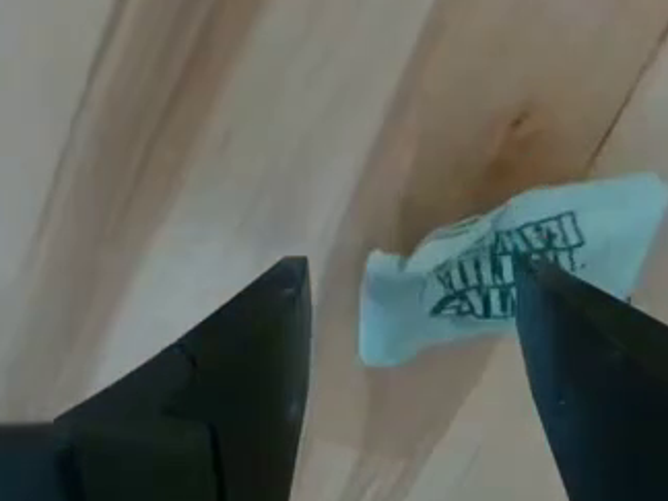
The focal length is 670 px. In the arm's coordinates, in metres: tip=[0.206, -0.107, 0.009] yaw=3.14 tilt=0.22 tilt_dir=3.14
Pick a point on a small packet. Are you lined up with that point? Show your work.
Small packet: at (582, 225)
Where the gripper would land: (411, 276)
Offset right in the image ≈ 0.028 m
Offset up in the image ≈ 0.008 m
Image right, in the arm's axes = (cos(yaw), sin(yaw)) = (cos(3.14), sin(3.14)) = (-1.000, 0.002)
Image up, in the arm's axes = (-sin(yaw), cos(yaw)) = (-0.002, -1.000)
Move = offset right × image right + offset up × image up = 0.028 × (-1.000, 0.002) + 0.008 × (-0.002, -1.000) = (-0.028, -0.008) m
Target = tip + move = (0.206, -0.107) + (-0.028, -0.008) = (0.178, -0.115) m
Distance to move = √((-0.028)² + (-0.008)²) = 0.029 m
Lined up (within 0.02 m)? 0.029 ≥ 0.02, so no
